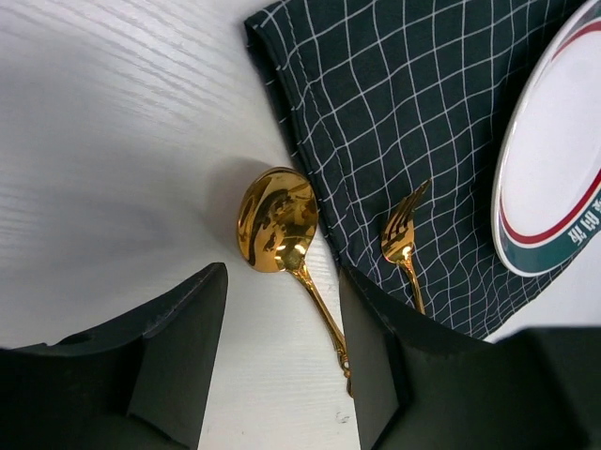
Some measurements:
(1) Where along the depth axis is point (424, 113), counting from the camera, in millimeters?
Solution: ~194 millimeters
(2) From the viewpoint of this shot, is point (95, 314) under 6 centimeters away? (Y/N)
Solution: N
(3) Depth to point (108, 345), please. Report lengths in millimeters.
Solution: ~67 millimeters
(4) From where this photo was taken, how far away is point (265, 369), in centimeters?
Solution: ~20.7 centimeters
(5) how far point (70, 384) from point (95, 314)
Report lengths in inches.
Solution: ~4.4 inches
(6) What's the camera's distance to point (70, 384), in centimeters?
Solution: ~5.0 centimeters
